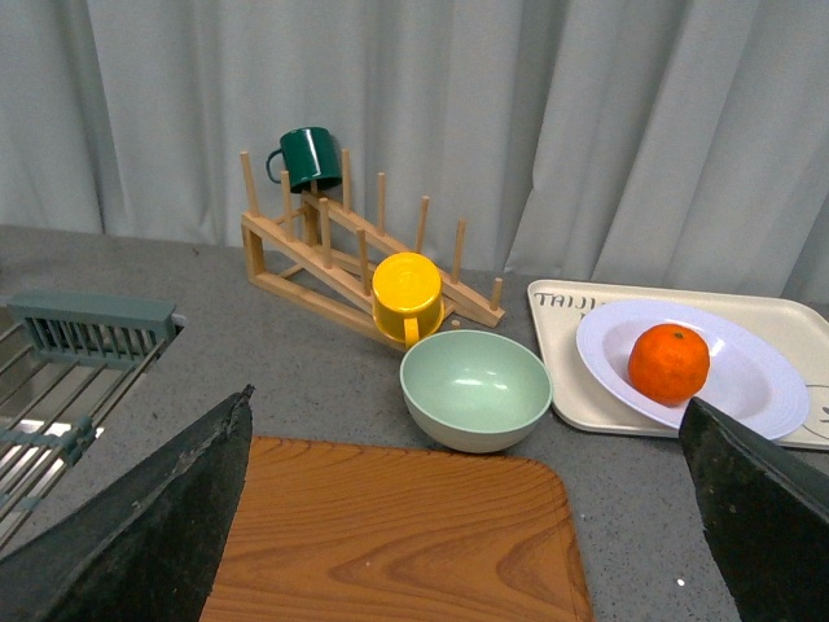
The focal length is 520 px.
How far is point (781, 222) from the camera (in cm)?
67.1
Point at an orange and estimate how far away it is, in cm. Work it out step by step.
Position in the image: (669, 363)
Edges: (654, 401), (684, 327)
Apparent size = sqrt((684 - 654)^2 + (401 - 327)^2) = 80 px
Physical size ≈ 7.9 cm
Depth = focal length * physical size / apparent size = 520 * 7.9 / 80 = 51.4 cm
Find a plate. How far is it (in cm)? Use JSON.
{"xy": [753, 382], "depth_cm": 56.1}
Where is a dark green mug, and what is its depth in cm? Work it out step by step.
Position in the image: (306, 148)
Edges: (294, 129), (307, 189)
Apparent size = sqrt((307 - 294)^2 + (189 - 129)^2) = 61 px
Physical size ≈ 7.6 cm
Depth = focal length * physical size / apparent size = 520 * 7.6 / 61 = 64.8 cm
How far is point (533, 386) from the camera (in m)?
0.492
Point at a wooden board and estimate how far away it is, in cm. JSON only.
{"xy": [350, 531], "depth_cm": 38.5}
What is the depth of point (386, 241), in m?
0.682
